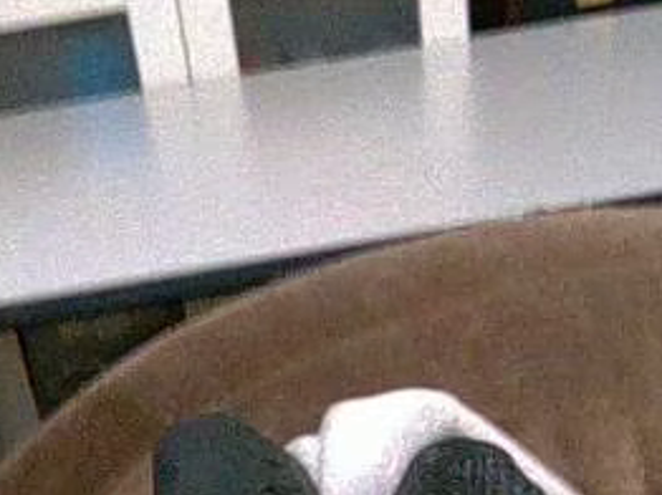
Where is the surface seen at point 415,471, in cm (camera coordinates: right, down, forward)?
(0.7, 1.9, 8.4)

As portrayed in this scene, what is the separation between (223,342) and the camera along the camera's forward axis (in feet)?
1.86

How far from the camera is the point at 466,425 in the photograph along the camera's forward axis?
10.1cm

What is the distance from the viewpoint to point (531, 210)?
67.8 centimetres

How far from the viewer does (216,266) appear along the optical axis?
65.7cm

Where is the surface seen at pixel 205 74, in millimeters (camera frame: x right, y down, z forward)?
(-153, -209, 1276)

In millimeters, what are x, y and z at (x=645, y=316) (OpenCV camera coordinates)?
(174, 40, 578)

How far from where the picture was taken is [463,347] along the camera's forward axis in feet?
1.85

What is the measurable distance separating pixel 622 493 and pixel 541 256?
5.64 inches

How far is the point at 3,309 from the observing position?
64.4 cm

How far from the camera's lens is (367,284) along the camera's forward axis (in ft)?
1.96

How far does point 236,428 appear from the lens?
0.09m

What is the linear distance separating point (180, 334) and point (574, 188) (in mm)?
292

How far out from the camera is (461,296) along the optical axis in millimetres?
584
